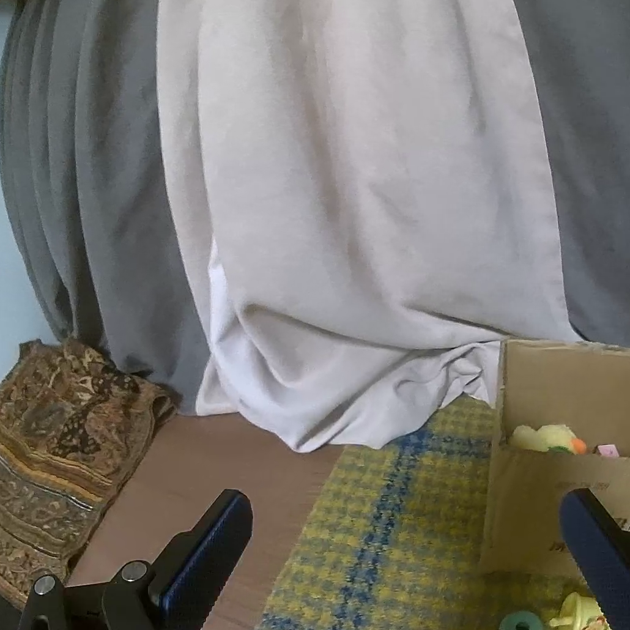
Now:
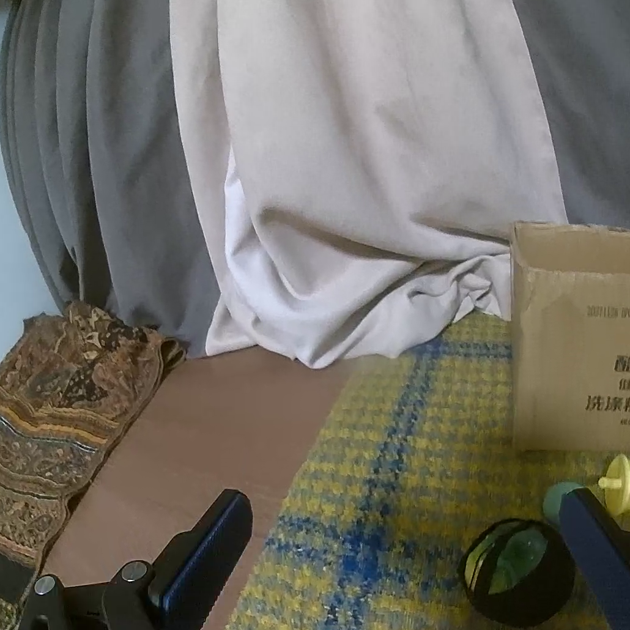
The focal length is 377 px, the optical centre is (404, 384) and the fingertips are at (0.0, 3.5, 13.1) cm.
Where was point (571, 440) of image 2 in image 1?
[536, 566]
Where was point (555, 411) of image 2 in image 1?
[519, 550]
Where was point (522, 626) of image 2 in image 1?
out of view
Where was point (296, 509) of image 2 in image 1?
[279, 609]
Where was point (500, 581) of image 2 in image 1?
out of view
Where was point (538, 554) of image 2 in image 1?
out of view
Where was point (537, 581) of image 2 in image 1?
out of view
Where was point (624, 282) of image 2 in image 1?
[599, 464]
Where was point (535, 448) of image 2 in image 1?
[501, 570]
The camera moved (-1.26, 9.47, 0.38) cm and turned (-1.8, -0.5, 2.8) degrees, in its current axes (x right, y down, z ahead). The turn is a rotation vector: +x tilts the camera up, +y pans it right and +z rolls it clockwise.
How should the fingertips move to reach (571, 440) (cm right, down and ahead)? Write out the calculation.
Same point in image 1: (536, 566)
Lens distortion: too large to triangulate
Estimated depth ~ 27.2 cm
Right of the camera ~ 13.0 cm
Down from the camera ~ 4.4 cm
From the fingertips = (right, down, depth) - fingertips = (13.0, 4.4, 27.2) - (0.0, 3.5, 13.1) = (13.0, 0.9, 14.1) cm
If I closed now, would that point be between the fingertips? no
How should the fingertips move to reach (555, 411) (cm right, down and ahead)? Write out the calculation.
Same point in image 1: (519, 550)
Lens distortion: too large to triangulate
Estimated depth ~ 25.9 cm
Right of the camera ~ 11.0 cm
Down from the camera ~ 2.0 cm
From the fingertips = (right, down, depth) - fingertips = (11.0, 2.0, 25.9) - (0.0, 3.5, 13.1) = (11.0, -1.5, 12.8) cm
If I closed now, would that point be between the fingertips? no
